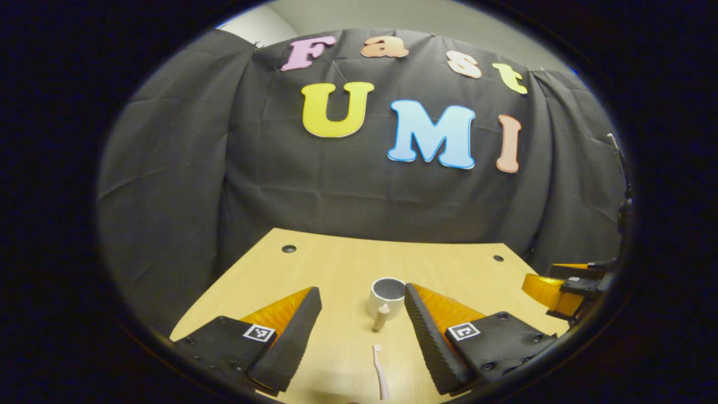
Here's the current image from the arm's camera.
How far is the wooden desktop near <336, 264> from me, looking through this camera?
60 centimetres

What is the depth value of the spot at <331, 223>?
82 centimetres

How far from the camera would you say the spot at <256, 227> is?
88 centimetres

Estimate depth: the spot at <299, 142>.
74 centimetres

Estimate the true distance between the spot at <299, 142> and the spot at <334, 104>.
25 centimetres

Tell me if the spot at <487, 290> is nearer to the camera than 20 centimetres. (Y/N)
N

